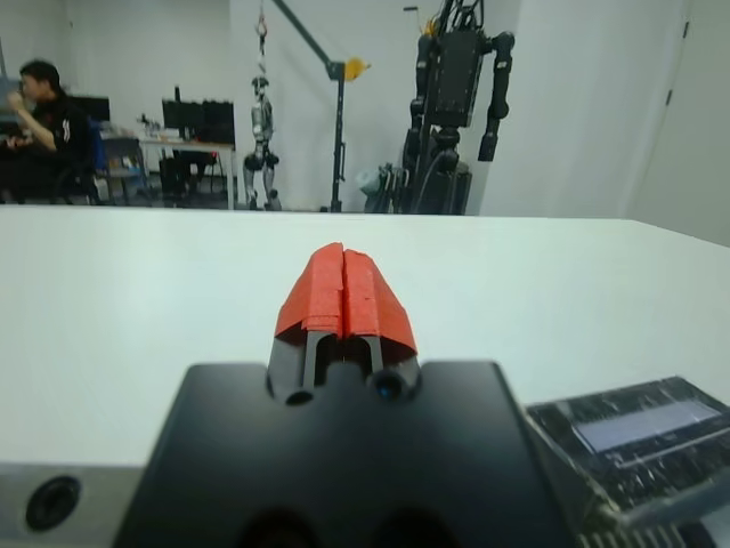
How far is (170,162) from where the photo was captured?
3.29 metres

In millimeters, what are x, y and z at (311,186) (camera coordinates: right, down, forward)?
(-303, -940, 3172)

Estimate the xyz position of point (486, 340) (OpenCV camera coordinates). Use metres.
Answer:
(0.110, 0.041, 0.267)

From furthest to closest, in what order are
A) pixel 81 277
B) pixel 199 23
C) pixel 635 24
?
pixel 199 23 > pixel 635 24 > pixel 81 277

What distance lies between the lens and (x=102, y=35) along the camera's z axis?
3.13m

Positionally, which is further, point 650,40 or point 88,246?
point 650,40

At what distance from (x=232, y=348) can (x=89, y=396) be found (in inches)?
3.14

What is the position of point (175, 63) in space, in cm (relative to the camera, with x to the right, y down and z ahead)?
(-160.1, -212.2, 321.4)

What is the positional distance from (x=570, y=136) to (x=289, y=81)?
222.6 centimetres

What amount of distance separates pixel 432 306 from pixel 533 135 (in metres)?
2.75

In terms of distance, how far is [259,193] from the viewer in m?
2.82

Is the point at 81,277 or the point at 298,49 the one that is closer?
the point at 81,277

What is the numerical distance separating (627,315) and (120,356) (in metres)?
0.43

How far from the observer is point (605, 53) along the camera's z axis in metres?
2.28

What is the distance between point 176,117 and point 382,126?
1.84m

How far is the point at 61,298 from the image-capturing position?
28.1 centimetres

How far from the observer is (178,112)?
3041mm

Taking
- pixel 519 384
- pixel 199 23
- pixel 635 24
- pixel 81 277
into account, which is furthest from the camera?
pixel 199 23

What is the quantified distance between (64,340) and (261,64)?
3.23 m

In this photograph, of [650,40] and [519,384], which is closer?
[519,384]

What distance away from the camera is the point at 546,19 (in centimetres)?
221.1

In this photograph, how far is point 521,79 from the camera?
2342 millimetres

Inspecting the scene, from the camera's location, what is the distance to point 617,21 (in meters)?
2.21
